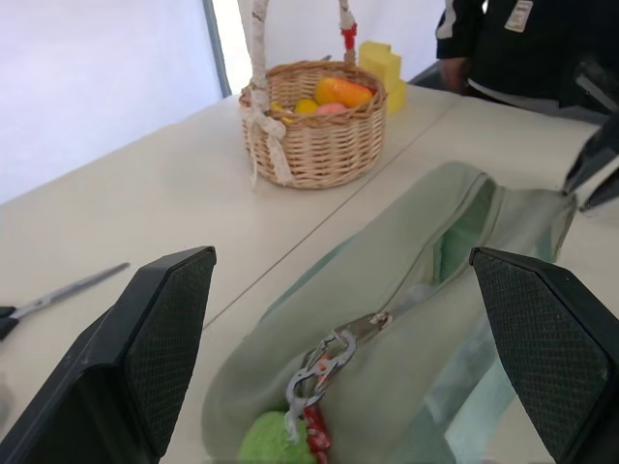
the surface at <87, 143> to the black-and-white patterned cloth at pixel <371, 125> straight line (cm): Not visible
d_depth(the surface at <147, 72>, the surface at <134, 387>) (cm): 73
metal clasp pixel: <315, 372>
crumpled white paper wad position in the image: No crumpled white paper wad visible
